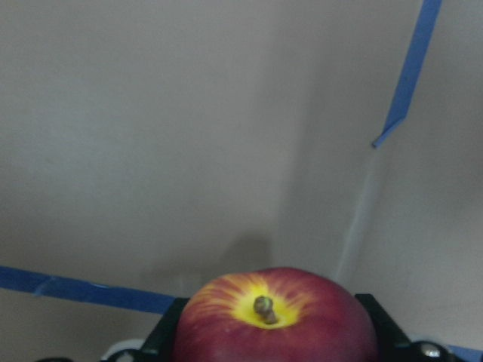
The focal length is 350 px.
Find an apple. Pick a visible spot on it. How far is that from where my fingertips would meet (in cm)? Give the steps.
Where the fingertips would meet: pixel (270, 307), depth ~ 16.0 cm
Apple: pixel (275, 314), depth ~ 12.8 cm
Forward = object depth - fingertip depth = 12.8 - 16.0 = -3.2 cm
Right of the fingertips ~ -0.1 cm
Down from the fingertips ~ -0.9 cm
Total distance = sqrt(forward**2 + right**2 + down**2) = sqrt((-3.2)**2 + (-0.1)**2 + (-0.9)**2) = 3.3 cm
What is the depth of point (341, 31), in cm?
16.7
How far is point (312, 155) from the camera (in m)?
0.172
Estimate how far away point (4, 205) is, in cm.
15.0
